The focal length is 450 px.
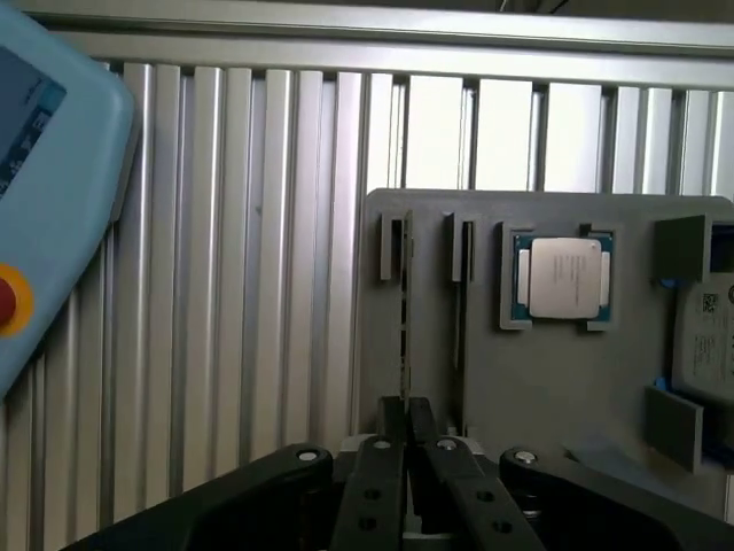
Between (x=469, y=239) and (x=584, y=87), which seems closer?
(x=469, y=239)

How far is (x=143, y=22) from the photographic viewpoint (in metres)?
0.251

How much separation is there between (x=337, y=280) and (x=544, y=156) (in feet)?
0.451

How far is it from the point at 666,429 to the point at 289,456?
0.735 feet

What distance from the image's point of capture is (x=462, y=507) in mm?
79

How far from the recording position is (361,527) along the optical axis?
0.251ft

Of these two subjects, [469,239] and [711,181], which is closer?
[469,239]

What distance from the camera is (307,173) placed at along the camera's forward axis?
0.256 m

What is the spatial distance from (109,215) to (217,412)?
4.79 inches

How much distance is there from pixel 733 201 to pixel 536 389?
0.521 ft

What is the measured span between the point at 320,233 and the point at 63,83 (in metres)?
0.145

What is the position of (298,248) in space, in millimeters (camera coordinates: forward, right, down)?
(257, -38, -18)

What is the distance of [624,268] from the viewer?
25.0 centimetres

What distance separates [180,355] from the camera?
0.260 meters

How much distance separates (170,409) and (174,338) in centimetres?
4.1

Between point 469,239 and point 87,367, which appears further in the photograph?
point 87,367

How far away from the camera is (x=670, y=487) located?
25.6 centimetres

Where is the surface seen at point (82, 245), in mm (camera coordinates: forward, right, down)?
(220, -140, -18)

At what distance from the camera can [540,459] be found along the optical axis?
10.0 cm

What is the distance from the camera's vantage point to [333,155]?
0.846 feet

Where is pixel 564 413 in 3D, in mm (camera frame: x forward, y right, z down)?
(252, 112, 75)
